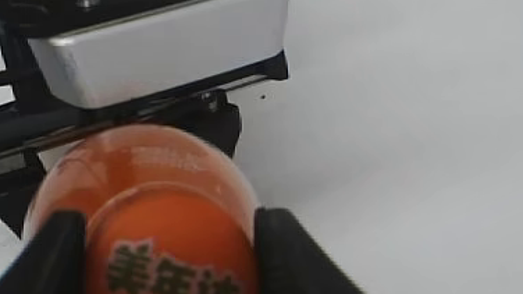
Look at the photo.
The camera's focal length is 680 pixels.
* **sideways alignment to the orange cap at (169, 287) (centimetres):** left 0.1
